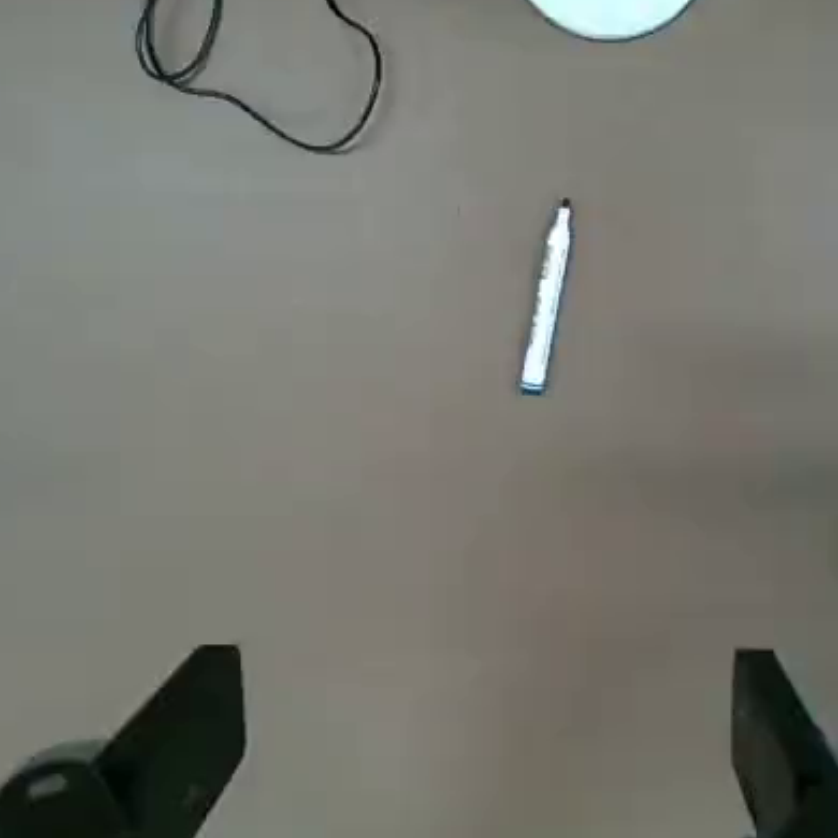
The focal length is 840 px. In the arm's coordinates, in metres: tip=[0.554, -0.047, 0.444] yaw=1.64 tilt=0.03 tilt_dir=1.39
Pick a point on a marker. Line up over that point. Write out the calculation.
Marker: at (559, 237)
Going straight down, the gripper lands at: (515, 378)
Offset right in the image ≈ 0.032 m
Offset up in the image ≈ 0.097 m
Image right, in the arm's axes = (cos(yaw), sin(yaw)) = (cos(1.64), sin(1.64)) = (-0.069, 0.998)
Image up, in the arm's axes = (-sin(yaw), cos(yaw)) = (-0.998, -0.069)
Move = offset right × image right + offset up × image up = 0.032 × (-0.069, 0.998) + 0.097 × (-0.998, -0.069) = (-0.099, 0.025) m
New position = tip + move = (0.554, -0.047) + (-0.099, 0.025) = (0.455, -0.022) m
Distance to move = √((-0.099)² + 0.025²) = 0.102 m
Lined up before the move (within 0.02 m)? 0.102 ≥ 0.02, so no
